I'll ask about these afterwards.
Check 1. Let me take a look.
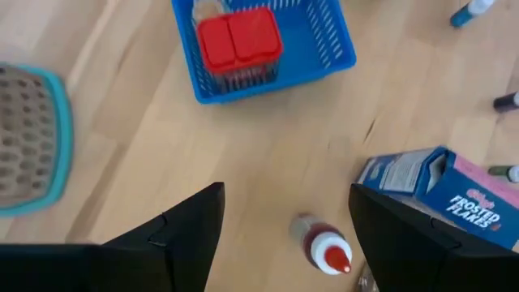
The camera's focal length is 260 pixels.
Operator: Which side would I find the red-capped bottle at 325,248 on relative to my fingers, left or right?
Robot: right
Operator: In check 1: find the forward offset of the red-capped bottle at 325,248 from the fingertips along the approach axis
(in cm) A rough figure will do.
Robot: 6
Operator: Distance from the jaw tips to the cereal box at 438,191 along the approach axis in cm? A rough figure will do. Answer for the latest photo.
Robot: 5
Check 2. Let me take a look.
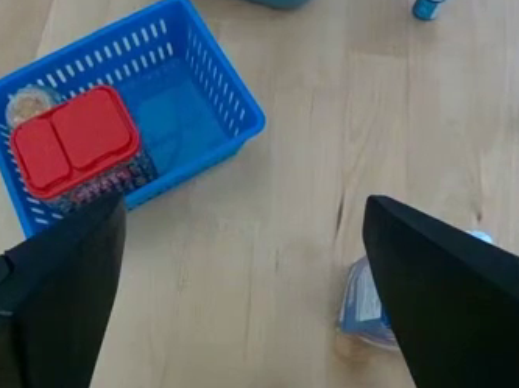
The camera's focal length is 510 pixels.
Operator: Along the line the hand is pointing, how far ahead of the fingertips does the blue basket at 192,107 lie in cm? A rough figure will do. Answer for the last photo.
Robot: 25
